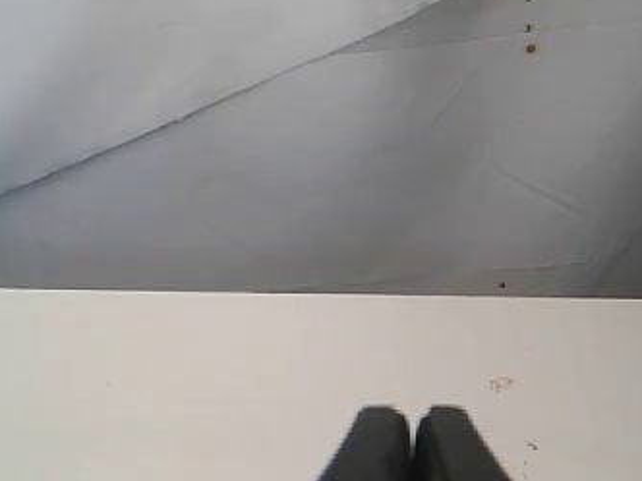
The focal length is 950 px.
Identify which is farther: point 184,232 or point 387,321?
point 184,232

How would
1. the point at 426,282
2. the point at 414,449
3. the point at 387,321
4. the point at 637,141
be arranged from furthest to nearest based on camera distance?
1. the point at 426,282
2. the point at 637,141
3. the point at 387,321
4. the point at 414,449

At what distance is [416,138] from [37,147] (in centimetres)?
38.0

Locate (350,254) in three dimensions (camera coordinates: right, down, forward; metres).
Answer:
(0.032, 0.014, 1.000)

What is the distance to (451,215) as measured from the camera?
3.200 feet

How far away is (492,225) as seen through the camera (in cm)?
97.5

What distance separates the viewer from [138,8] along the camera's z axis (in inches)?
36.71

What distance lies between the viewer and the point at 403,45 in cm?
92.5

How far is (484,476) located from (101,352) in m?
0.575

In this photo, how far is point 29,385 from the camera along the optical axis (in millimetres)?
607

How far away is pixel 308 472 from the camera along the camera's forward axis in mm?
510

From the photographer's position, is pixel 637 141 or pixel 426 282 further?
pixel 426 282

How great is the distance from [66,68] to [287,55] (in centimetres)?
21.5

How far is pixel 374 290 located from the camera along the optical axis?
1012 millimetres

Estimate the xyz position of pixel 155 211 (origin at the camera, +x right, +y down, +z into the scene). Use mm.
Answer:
(-170, -30, 1006)

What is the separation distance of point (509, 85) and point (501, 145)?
0.060 meters

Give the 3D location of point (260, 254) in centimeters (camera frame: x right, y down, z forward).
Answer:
(-6.4, 1.4, 101.0)

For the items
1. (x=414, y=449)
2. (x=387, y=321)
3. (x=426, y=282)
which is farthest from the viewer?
(x=426, y=282)

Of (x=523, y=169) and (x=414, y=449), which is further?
(x=523, y=169)

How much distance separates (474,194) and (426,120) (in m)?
0.091

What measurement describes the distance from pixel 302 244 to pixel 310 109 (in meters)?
0.144

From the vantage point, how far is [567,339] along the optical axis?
2.106 feet

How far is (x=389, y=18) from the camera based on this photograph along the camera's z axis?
90.8 cm
